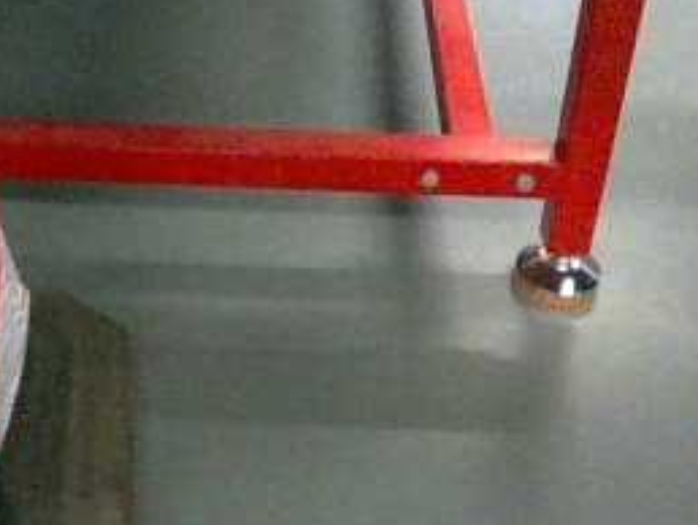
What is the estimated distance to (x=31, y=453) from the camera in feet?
2.517

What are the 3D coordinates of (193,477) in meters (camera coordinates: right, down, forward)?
(-0.117, 0.159, 0.824)

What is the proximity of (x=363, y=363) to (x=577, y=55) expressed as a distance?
12.19 inches

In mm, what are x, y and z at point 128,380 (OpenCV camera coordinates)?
(-175, 92, 861)

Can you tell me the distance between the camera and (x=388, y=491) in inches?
32.66

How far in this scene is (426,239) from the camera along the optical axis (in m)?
1.072

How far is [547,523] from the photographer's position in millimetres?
816

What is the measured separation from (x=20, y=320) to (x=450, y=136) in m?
0.398

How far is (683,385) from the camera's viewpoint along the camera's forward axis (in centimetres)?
93.6

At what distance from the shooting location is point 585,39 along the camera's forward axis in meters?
0.854

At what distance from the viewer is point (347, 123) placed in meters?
1.239

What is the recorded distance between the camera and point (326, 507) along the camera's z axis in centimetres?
81.1

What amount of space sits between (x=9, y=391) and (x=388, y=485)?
0.941ft

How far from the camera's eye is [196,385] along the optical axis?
899 millimetres

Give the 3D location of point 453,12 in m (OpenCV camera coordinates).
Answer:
(0.111, -0.269, 1.155)
